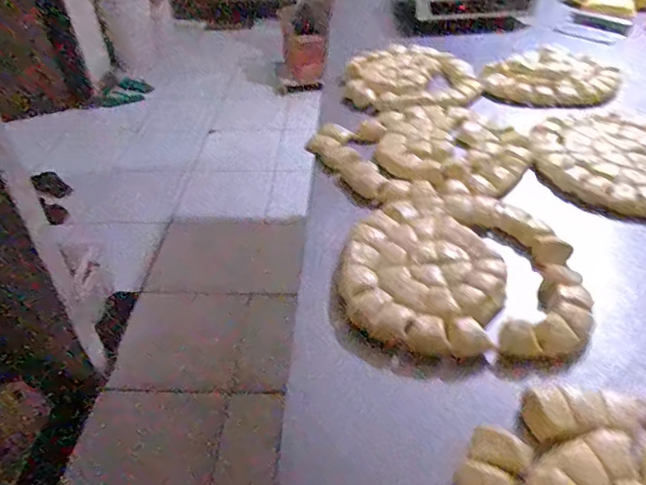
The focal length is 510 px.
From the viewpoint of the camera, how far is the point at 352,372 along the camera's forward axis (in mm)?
564

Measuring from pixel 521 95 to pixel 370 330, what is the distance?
68.8 cm

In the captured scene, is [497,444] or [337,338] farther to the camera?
[337,338]

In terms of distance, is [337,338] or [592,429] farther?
[337,338]

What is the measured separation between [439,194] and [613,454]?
1.351 feet

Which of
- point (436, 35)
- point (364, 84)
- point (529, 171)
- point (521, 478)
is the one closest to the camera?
point (521, 478)

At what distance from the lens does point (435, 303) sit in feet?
1.883

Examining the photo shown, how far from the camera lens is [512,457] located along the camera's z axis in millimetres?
460

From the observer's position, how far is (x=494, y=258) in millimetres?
651

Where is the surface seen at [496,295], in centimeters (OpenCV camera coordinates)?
(20.8, 6.3, 60.7)

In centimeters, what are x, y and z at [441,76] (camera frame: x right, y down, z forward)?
(25.8, -36.0, 110.3)

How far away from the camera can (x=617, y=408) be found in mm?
492

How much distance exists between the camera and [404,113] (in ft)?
3.111

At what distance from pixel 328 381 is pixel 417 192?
1.099ft

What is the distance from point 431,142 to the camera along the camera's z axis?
2.866ft

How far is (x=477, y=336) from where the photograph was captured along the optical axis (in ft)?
1.834

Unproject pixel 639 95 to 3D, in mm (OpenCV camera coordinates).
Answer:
(619, -287, 991)

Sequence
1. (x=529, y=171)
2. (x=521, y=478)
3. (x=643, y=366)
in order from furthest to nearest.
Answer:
1. (x=529, y=171)
2. (x=643, y=366)
3. (x=521, y=478)

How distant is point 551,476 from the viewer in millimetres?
439

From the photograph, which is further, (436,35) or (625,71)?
(436,35)

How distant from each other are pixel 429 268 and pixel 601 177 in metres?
0.367

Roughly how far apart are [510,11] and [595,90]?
0.475 metres

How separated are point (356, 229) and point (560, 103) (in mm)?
582
